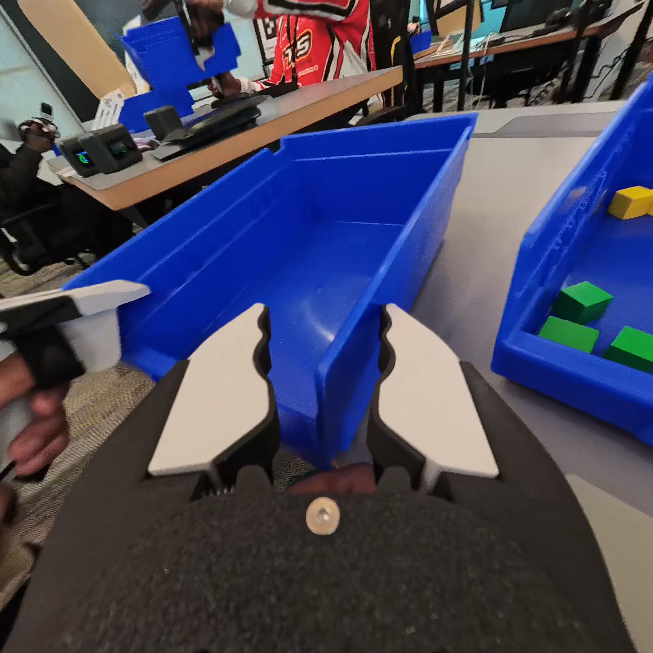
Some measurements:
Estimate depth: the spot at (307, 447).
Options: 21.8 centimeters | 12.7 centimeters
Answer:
12.7 centimeters
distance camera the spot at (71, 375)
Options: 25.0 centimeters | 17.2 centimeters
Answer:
17.2 centimeters
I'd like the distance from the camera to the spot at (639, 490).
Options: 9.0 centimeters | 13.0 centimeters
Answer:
13.0 centimeters
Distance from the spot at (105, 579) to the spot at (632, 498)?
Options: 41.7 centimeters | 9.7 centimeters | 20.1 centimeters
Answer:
20.1 centimeters
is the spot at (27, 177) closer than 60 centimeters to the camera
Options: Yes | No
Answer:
No
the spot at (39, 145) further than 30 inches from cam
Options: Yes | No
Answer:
Yes
